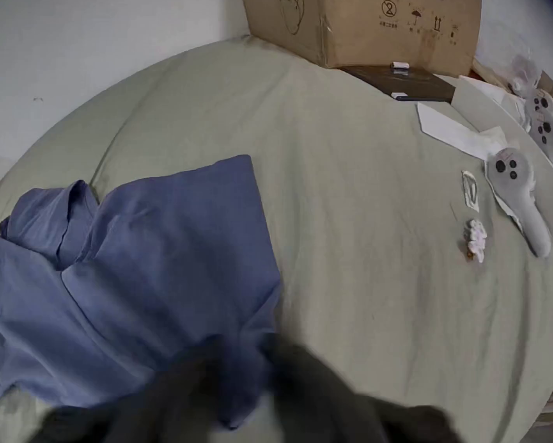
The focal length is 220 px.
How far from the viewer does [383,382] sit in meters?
0.102

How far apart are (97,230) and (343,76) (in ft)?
1.404

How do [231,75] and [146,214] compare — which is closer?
[146,214]

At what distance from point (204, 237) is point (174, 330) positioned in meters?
0.074

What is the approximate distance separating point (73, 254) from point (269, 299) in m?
0.217

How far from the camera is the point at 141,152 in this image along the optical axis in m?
0.250

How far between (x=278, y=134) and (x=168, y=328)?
214 mm

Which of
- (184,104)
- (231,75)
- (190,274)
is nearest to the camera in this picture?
(190,274)

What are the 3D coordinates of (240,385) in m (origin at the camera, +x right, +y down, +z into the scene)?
(-0.018, 0.095, 0.104)

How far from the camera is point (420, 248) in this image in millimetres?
149

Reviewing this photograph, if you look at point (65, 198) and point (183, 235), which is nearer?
point (183, 235)

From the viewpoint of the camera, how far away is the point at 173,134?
262 millimetres

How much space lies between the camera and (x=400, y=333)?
11.8 centimetres

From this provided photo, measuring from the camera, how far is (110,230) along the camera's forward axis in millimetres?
170

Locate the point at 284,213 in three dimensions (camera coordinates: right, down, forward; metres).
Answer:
(0.007, -0.006, 0.174)

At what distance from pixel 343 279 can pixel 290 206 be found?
0.070 m

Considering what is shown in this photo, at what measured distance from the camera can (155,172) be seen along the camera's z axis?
0.221 metres

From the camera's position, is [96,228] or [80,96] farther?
[80,96]

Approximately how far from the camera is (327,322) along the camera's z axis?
0.126 m

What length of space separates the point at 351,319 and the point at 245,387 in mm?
77

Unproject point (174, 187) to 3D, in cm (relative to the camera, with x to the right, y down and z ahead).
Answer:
(-9.6, -3.5, 19.5)

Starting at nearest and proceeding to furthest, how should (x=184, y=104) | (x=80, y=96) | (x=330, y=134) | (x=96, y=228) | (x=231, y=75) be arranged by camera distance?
1. (x=96, y=228)
2. (x=330, y=134)
3. (x=184, y=104)
4. (x=231, y=75)
5. (x=80, y=96)

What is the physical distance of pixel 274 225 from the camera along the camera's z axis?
0.553 feet
